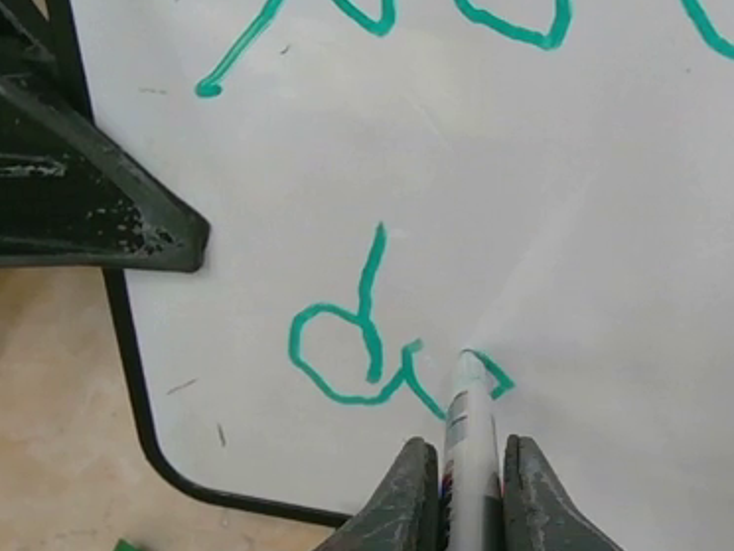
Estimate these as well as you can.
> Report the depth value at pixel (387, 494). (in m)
about 0.11 meters
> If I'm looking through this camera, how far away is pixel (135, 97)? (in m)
about 0.21 meters
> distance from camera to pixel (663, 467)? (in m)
about 0.21 meters
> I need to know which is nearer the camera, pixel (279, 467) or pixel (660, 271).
pixel (660, 271)
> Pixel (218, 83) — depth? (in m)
about 0.20 meters
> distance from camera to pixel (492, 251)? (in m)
about 0.20 meters
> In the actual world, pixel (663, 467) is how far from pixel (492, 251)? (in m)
about 0.07 meters
